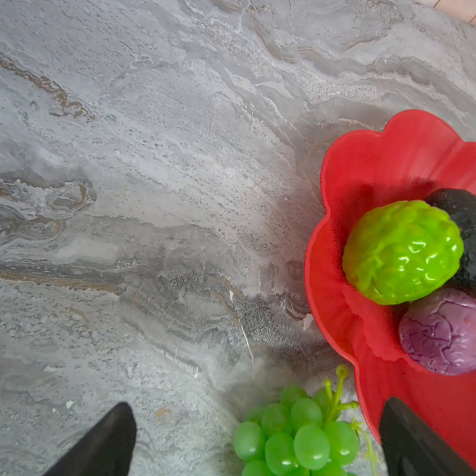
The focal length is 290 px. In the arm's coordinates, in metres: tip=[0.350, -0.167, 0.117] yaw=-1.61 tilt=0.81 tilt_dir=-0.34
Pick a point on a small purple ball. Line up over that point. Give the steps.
Small purple ball: pixel (447, 331)
Going straight down, the gripper lands at: (206, 383)
Gap right in the picture ≈ 0.154 m
Gap up in the picture ≈ 0.029 m
Picture right, in the arm's axes = (cos(yaw), sin(yaw)) = (cos(-1.61), sin(-1.61)) = (-0.039, -0.999)
Picture up, in the arm's axes = (-sin(yaw), cos(yaw)) = (0.999, -0.039)
Move = gap right × picture right + gap up × picture up = 0.154 × (-0.039, -0.999) + 0.029 × (0.999, -0.039) = (0.023, -0.155) m
New position = tip + move = (0.350, -0.167) + (0.023, -0.155) = (0.373, -0.322) m
Length of the move = √(0.023² + (-0.155)²) = 0.157 m
Lined up already (within 0.02 m)? 0.157 ≥ 0.02, so no
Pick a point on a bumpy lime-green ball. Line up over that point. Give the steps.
Bumpy lime-green ball: pixel (404, 245)
Going straight down, the gripper lands at: (206, 383)
Gap right in the picture ≈ 0.112 m
Gap up in the picture ≈ 0.077 m
Picture right, in the arm's axes = (cos(yaw), sin(yaw)) = (cos(-1.61), sin(-1.61)) = (-0.039, -0.999)
Picture up, in the arm's axes = (-sin(yaw), cos(yaw)) = (0.999, -0.039)
Move = gap right × picture right + gap up × picture up = 0.112 × (-0.039, -0.999) + 0.077 × (0.999, -0.039) = (0.073, -0.115) m
New position = tip + move = (0.350, -0.167) + (0.073, -0.115) = (0.423, -0.282) m
Length of the move = √(0.073² + (-0.115)²) = 0.136 m
Lined up already (within 0.02 m)? 0.136 ≥ 0.02, so no
